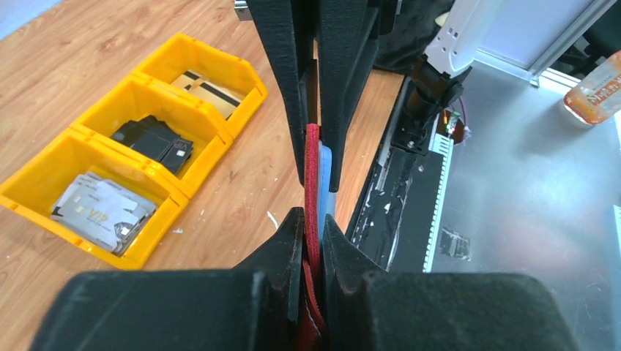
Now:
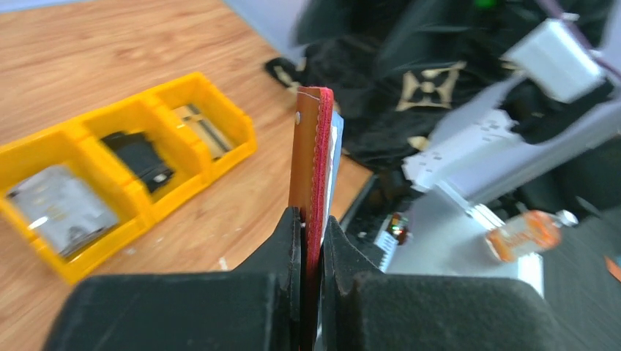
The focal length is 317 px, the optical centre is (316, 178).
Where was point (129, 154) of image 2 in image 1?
[144, 140]
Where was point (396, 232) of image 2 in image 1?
[450, 131]
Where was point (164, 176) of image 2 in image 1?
[184, 150]
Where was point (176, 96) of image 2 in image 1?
[169, 67]
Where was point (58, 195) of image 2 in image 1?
[94, 199]
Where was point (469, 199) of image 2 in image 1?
[530, 68]
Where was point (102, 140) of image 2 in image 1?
[116, 134]
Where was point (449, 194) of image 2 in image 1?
[504, 71]
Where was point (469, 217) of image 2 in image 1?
[536, 88]
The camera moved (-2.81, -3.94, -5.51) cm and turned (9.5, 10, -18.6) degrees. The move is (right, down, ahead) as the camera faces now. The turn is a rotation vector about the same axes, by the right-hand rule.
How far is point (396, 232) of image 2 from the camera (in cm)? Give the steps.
Match in image 1: (450, 131)
Lens distortion: small
Without the rotation = (450, 131) rotated by (-9.5, -10, 18.6) degrees = (389, 218)
Parallax in y = 218 - 232 = -14 px
Pixels from centre = 218 - 178 = 40 px
Depth = (focal length * move down - pixels from centre * move ahead) / parallax = (317 * (-3.94) - 40 * (-5.51)) / (-14) = (-1248.98 - (-220.4)) / (-14) = -1028.58 / (-14) = 73.5 cm
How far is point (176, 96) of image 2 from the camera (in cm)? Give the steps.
Match in image 1: (169, 67)
Lens distortion: small
Without the rotation = (169, 67) rotated by (-9.5, -10, 18.6) degrees = (145, 65)
Parallax in x = 145 - 176 = -31 px
Pixels from centre = 145 - 316 = -171 px
Depth = (focal length * move right - pixels from centre * move ahead) / parallax = (317 * (-2.81) - (-171) * (-5.51)) / (-31) = (-890.77 - 942.21) / (-31) = -1832.98 / (-31) = 59.1 cm
